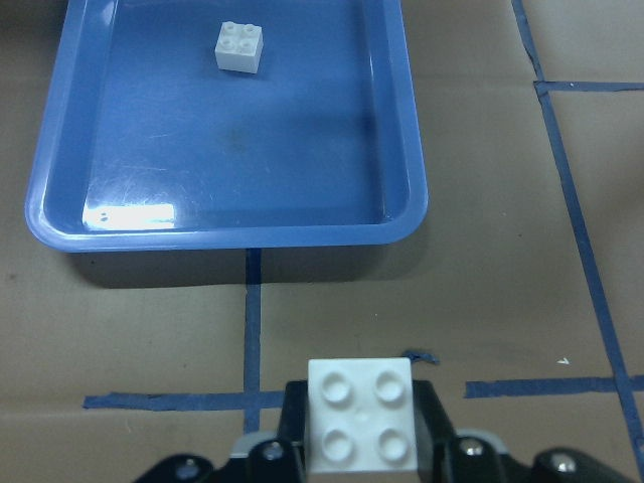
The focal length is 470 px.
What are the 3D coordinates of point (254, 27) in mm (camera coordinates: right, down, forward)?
(-57, -173, 379)

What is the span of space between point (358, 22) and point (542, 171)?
0.667 feet

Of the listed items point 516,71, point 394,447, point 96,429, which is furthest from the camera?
point 516,71

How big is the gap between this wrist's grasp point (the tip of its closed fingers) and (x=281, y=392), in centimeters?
14.2

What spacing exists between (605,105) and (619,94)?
19 mm

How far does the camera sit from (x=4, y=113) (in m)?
0.365

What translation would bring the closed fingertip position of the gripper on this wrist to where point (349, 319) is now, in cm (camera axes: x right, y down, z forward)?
(0.5, -0.6, 15.1)

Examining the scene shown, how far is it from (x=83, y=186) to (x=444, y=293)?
26.8 cm

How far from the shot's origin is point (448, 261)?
330 millimetres

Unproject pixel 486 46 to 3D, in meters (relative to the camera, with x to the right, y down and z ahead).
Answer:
(0.142, -0.171, 0.410)

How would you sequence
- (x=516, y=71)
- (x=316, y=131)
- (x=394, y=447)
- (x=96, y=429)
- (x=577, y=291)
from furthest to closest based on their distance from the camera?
(x=516, y=71) > (x=316, y=131) > (x=577, y=291) > (x=96, y=429) > (x=394, y=447)

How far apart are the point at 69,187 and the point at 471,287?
0.287 metres

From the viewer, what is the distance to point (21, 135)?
0.358 metres

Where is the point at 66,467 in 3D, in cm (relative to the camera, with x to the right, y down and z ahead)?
(-15.0, 13.2, 27.1)

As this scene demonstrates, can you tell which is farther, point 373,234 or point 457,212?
point 457,212

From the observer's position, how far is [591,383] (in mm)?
301

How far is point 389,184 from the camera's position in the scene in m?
0.342

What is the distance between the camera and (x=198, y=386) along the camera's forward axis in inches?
11.46

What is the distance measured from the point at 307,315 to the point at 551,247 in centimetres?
18.3

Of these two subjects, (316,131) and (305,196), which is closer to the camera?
(305,196)

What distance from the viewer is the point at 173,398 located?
288mm

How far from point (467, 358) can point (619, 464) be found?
107 mm

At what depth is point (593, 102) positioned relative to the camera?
390 mm

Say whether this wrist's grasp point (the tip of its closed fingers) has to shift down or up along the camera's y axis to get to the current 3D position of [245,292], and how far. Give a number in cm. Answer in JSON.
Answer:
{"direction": "up", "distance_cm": 2.3}

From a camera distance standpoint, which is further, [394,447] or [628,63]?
[628,63]

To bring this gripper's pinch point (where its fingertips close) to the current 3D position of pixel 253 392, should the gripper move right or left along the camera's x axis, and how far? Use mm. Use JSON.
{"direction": "left", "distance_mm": 56}

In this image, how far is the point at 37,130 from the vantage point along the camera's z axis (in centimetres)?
36.0
